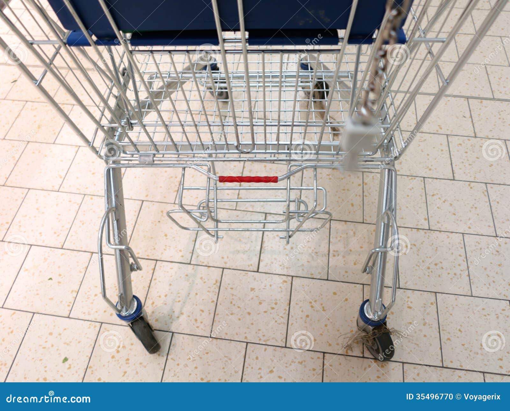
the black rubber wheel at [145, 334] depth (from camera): 115 cm
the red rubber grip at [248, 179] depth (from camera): 99 cm
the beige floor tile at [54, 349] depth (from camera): 122 cm
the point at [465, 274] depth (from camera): 128 cm
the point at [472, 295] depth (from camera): 125 cm
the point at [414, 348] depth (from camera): 120 cm
